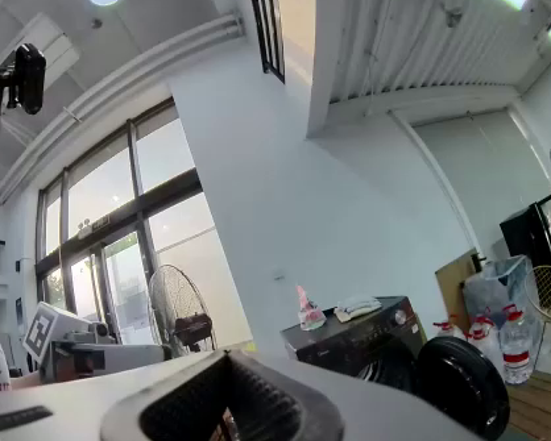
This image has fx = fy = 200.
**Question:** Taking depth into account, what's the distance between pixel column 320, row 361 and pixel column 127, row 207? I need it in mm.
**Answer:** 2508

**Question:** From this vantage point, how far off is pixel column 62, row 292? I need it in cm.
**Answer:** 169.4

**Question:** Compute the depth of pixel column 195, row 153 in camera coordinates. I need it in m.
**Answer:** 1.960

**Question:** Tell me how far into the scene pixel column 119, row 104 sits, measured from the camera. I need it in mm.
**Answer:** 2392

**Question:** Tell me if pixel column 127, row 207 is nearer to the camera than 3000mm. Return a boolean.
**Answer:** true

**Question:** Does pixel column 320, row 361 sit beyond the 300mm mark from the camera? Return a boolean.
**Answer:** true

